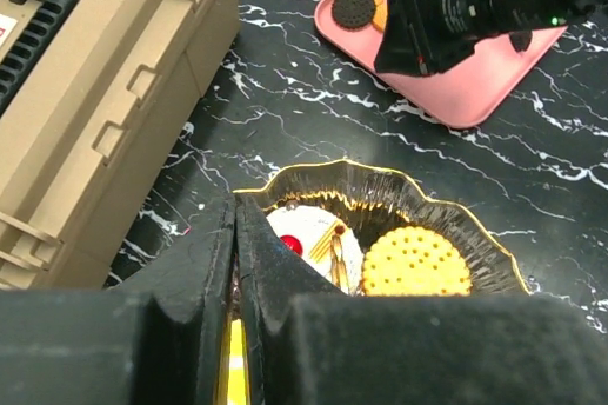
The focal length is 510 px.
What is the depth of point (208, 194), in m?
0.520
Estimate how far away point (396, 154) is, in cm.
51.5
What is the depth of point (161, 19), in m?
0.379
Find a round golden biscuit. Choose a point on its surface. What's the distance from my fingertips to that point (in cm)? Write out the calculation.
Where the fingertips would meet: pixel (234, 202), depth ≈ 14.9 cm
Round golden biscuit: pixel (412, 263), depth ≈ 23.4 cm
Ahead = object depth − fingertip depth = 23.4 − 14.9 = 8.5 cm
Right of the fingertips ≈ 8.1 cm
Down from the fingertips ≈ 3.8 cm
Distance = √(ahead² + right² + down²) = √(8.5² + 8.1² + 3.8²) = 12.3 cm
